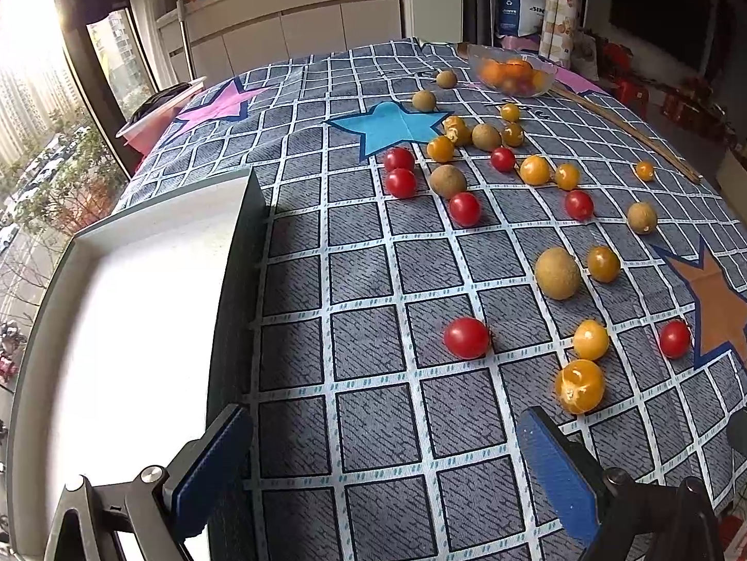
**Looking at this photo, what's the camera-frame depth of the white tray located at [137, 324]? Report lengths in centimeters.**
16.7 centimeters.

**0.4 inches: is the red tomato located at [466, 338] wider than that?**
Yes.

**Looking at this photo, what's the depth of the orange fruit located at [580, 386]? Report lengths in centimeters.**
11.7 centimeters.

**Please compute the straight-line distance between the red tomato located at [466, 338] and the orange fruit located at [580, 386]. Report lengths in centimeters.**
5.7 centimeters.

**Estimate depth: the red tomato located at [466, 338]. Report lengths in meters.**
0.139 meters.

